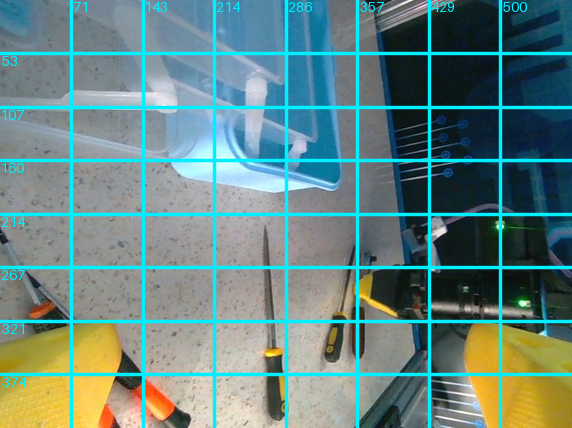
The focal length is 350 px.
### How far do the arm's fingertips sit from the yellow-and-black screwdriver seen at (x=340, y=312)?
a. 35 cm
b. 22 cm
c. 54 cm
a. 35 cm

